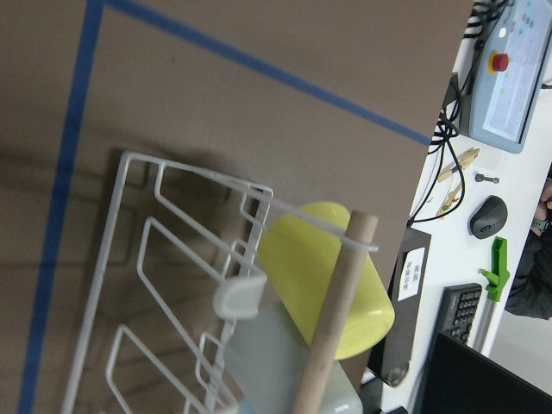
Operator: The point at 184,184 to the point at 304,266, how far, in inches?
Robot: 5.4 in
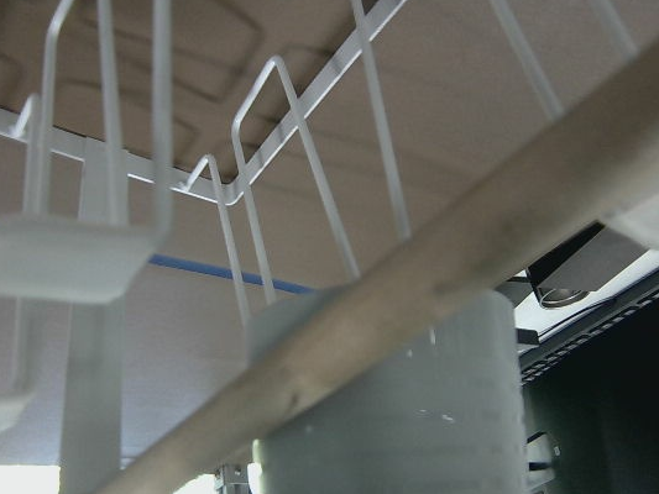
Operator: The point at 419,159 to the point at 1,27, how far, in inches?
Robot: 8.1 in
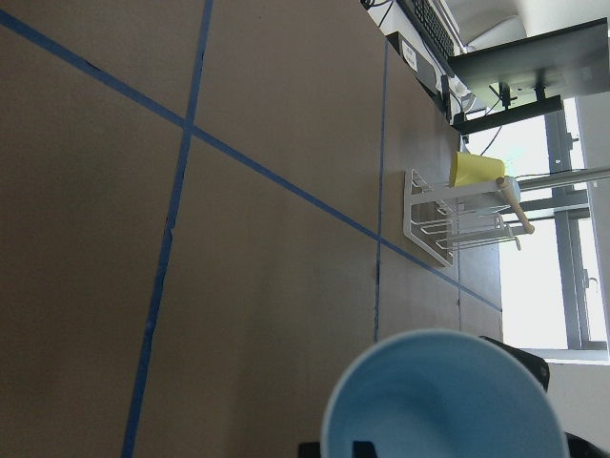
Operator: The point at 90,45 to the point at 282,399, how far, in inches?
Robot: 15.2 in
